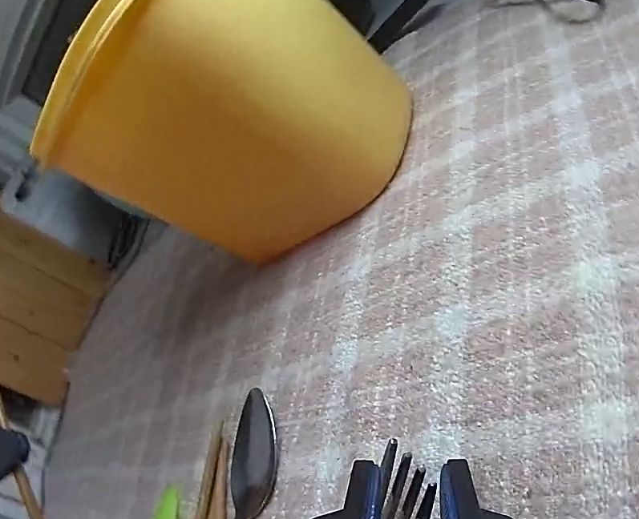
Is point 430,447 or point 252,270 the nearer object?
point 430,447

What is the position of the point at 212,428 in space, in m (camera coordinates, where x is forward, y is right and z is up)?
(0.232, -0.055, -0.081)

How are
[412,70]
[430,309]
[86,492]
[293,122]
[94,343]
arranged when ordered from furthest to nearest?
[94,343] → [86,492] → [412,70] → [293,122] → [430,309]

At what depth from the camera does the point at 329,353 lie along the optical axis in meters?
0.184

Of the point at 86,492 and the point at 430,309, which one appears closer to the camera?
the point at 430,309

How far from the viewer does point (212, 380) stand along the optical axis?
0.256 m

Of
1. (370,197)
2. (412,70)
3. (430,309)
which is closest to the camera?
(430,309)

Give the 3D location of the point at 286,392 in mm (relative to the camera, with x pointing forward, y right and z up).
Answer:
(195, -14, -53)

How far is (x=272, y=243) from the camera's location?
24.9 centimetres

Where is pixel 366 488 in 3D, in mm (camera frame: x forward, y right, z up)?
(96, 9, -48)

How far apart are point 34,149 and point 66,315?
0.568m

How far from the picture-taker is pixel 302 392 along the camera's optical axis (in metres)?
0.187

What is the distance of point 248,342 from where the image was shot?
9.60 inches

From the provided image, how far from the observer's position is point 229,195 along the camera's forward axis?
8.65 inches

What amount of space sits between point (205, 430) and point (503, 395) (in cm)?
16.7

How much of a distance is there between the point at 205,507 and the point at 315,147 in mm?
157

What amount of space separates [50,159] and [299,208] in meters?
0.122

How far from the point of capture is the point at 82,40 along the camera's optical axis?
5.92 inches

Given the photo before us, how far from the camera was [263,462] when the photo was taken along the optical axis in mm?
176

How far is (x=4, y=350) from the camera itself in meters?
0.612

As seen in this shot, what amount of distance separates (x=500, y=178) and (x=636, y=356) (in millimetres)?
86

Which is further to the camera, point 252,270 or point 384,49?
point 384,49

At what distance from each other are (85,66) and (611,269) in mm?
182
